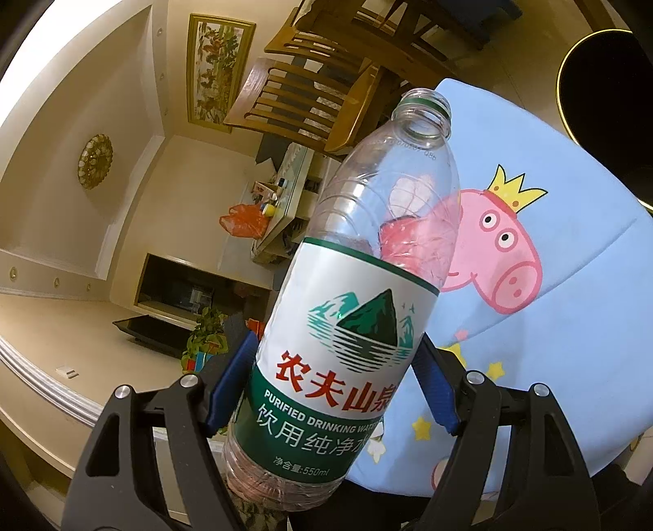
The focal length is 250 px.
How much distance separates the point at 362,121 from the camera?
0.72m

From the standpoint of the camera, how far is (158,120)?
2486mm

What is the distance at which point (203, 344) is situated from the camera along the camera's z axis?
3.722ft

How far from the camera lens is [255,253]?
9.618ft

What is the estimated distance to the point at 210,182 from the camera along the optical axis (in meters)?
3.32

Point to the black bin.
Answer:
(604, 86)

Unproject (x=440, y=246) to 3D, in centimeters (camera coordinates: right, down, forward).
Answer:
(4.0, -0.6, 8.4)

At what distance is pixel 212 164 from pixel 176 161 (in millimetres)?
615

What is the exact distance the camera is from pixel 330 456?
0.07 meters

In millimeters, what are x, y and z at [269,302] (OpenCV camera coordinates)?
(-838, 548, 3391)

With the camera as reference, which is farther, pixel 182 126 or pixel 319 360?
pixel 182 126

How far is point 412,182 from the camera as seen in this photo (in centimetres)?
8.3

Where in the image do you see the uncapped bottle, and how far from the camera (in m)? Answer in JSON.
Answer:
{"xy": [351, 294], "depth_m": 0.076}

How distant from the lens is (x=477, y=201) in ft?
0.68

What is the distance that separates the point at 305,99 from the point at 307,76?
0.13 metres

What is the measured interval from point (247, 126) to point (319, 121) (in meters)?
0.34

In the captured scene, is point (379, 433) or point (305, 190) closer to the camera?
point (379, 433)

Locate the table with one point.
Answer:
(571, 327)

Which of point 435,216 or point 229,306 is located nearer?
point 435,216

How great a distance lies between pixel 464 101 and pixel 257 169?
361.8 cm
